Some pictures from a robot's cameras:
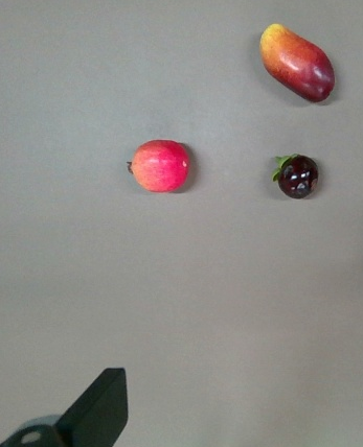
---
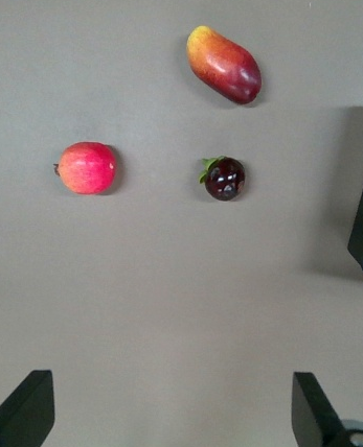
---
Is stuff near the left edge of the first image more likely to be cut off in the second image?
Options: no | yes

yes

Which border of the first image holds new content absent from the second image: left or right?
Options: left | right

left

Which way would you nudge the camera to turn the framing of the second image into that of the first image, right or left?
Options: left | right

left

